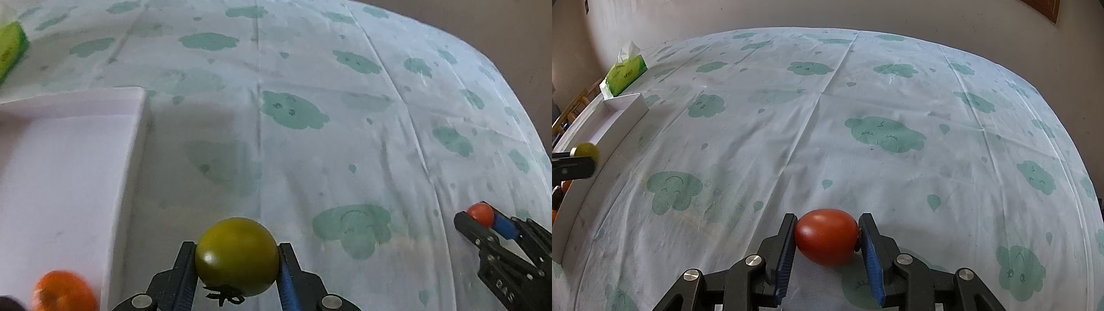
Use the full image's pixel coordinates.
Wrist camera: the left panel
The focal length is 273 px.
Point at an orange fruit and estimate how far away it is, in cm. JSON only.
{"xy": [64, 294], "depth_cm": 12.1}
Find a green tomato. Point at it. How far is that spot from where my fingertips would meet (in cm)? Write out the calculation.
Where the fingertips would meet: at (235, 249), depth ≈ 13.1 cm
Green tomato: at (237, 256), depth ≈ 10.1 cm
Ahead = object depth - fingertip depth = 10.1 - 13.1 = -3.0 cm
Right of the fingertips ≈ 0.1 cm
Down from the fingertips ≈ -0.5 cm
Straight-line distance = sqrt(ahead^2 + right^2 + down^2) = sqrt((-3.0)^2 + 0.1^2 + (-0.5)^2) = 3.0 cm
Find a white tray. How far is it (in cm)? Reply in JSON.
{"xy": [131, 154], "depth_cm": 18.0}
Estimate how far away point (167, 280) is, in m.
0.087
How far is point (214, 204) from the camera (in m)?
0.193
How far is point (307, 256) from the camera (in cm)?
17.6
